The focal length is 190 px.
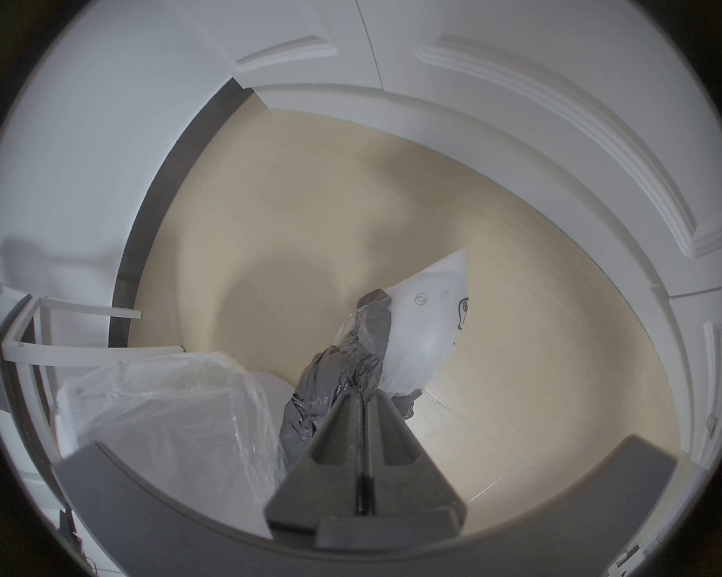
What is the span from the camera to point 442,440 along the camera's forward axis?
0.609 feet

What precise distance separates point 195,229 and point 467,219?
546 millimetres

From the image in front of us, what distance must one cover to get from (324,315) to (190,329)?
0.33 m

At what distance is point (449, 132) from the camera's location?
177mm

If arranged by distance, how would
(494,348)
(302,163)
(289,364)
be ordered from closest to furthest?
1. (494,348)
2. (289,364)
3. (302,163)

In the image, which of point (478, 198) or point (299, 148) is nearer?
point (478, 198)

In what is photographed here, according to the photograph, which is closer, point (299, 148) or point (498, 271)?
point (498, 271)

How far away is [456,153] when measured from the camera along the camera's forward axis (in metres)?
0.20

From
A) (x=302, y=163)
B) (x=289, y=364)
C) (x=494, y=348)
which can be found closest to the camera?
(x=494, y=348)

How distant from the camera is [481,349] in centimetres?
19.1

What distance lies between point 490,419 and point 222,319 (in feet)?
1.39

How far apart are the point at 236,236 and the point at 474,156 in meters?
0.39

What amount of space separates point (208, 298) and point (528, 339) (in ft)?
1.66

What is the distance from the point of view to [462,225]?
0.697ft

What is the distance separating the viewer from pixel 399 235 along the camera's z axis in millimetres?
231

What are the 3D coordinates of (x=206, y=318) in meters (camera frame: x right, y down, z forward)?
(-0.297, 0.056, 0.310)

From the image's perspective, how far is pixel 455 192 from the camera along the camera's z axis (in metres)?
0.22

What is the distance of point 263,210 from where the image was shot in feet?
0.98

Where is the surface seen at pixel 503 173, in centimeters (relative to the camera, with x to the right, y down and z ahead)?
(16.5, -13.5, 17.5)

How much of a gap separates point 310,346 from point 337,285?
0.287 ft

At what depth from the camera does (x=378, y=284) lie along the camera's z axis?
233 mm

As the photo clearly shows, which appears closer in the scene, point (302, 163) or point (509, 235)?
point (509, 235)

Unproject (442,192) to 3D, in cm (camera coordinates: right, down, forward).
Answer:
(10.4, -12.4, 22.3)
